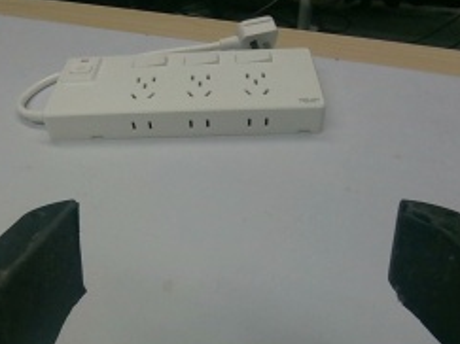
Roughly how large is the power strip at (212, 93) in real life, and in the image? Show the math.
Real span ≈ 21.1 cm
Edges: (49, 98), (320, 90)
Span in the image = √((320 − 49)² + (98 − 90)²) = 271 px
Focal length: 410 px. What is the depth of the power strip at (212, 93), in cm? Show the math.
Depth = focal length × real span / span in the image = 410 × 21.1 / 271 = 31.9 cm
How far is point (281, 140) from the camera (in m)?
0.311
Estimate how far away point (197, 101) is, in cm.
31.1
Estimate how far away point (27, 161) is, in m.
0.313
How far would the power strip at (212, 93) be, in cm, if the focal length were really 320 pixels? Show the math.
Depth = focal length × real span / span in the image = 320 × 21.1 / 271 = 24.9 cm
